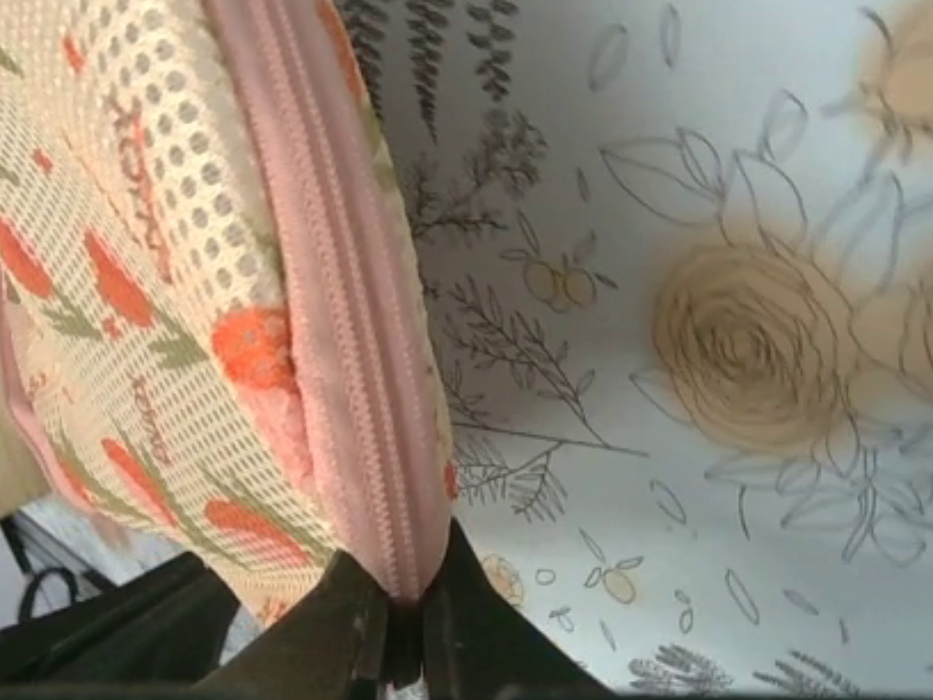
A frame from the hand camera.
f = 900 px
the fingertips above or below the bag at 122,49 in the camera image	below
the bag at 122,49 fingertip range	8.3 centimetres
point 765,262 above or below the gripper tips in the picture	above
